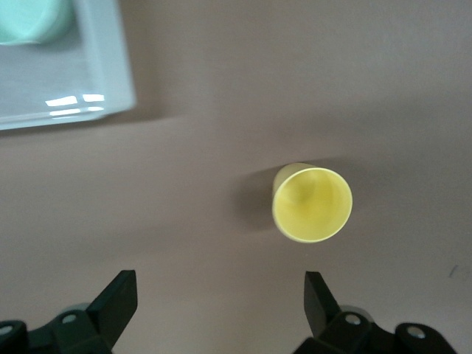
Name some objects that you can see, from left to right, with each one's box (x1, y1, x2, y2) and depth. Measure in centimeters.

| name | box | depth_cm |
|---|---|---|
| light blue tray | [0, 0, 136, 130] | 32.7 |
| yellow cup | [272, 163, 353, 243] | 35.0 |

